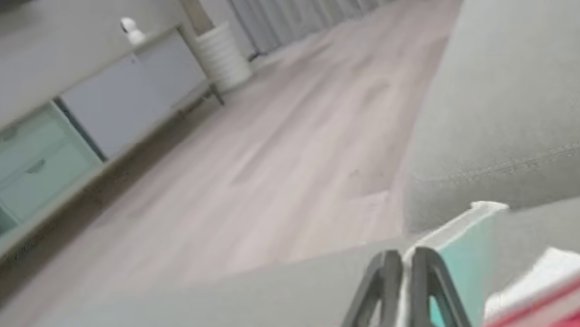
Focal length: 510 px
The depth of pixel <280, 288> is 0.4 m.
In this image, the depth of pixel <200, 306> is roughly 0.4 m.
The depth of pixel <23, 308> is 1.8 m.
